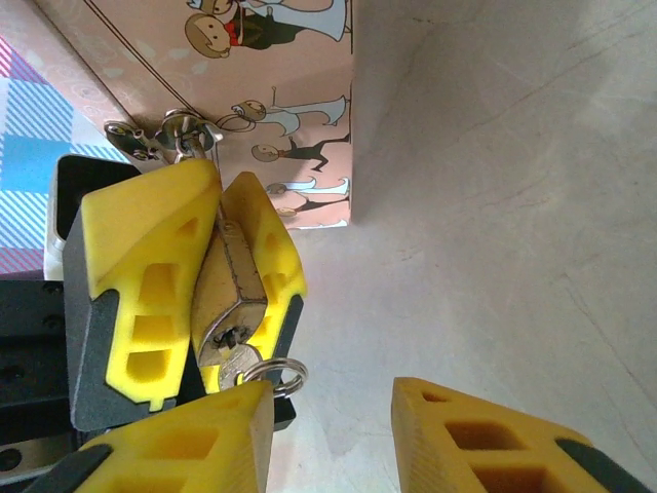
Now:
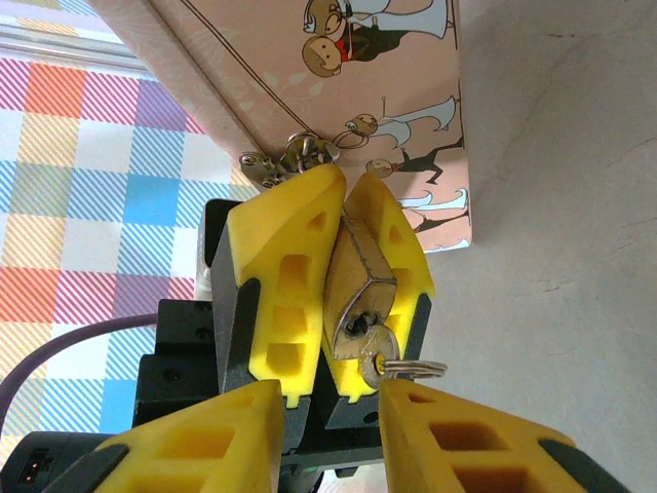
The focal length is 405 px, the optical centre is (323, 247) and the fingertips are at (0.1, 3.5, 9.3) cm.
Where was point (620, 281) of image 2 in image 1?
[453, 250]
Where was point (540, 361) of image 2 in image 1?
[395, 323]
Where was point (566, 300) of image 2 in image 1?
[415, 268]
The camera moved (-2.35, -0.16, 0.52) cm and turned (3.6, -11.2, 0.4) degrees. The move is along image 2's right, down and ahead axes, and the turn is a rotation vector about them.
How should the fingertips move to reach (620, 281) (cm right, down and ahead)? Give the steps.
In image 1: (453, 250)
Lens distortion: small
Corrected for the turn = (453, 250) rotated by (-3.6, 11.2, -0.4) degrees = (548, 276)
Parallax in x = 548 − 620 = -72 px
Pixels from centre = 548 − 323 = 225 px
Depth = (focal length × move right − pixels from centre × move ahead) ÷ parallax = (405 × (-2.35) − 225 × 0.52) ÷ (-72) = (-951.75 − 117) ÷ (-72) = -1068.75 ÷ (-72) = 14.8 cm
Right of the camera ≈ 11.0 cm
Down from the camera ≈ 1.3 cm
Offset = (right, down, depth) − fingertips = (11.0, 1.3, 14.8) − (0.1, 3.5, 9.3) = (10.9, -2.2, 5.5) cm
Between the fingers? no
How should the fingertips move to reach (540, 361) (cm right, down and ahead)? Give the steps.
In image 1: (395, 323)
Lens distortion: small
Corrected for the turn = (395, 323) rotated by (-3.6, 11.2, -0.4) degrees = (483, 354)
Parallax in x = 483 − 540 = -57 px
Pixels from centre = 483 − 323 = 160 px
Depth = (focal length × move right − pixels from centre × move ahead) ÷ parallax = (405 × (-2.35) − 160 × 0.52) ÷ (-57) = (-951.75 − 83.2) ÷ (-57) = -1034.95 ÷ (-57) = 18.2 cm
Right of the camera ≈ 9.9 cm
Down from the camera ≈ 5.1 cm
Offset = (right, down, depth) − fingertips = (9.9, 5.1, 18.2) − (0.1, 3.5, 9.3) = (9.8, 1.6, 8.9) cm
Between the fingers? no
